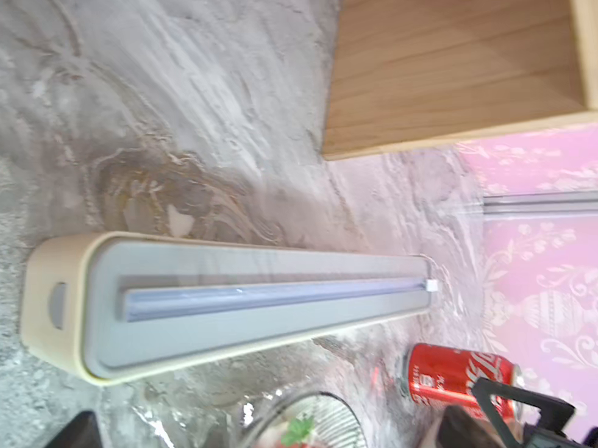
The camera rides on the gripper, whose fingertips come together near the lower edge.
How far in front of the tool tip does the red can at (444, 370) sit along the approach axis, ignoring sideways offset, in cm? 26.4 centimeters.
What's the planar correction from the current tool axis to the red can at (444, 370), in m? Right: 0.193 meters, down: 0.284 meters.
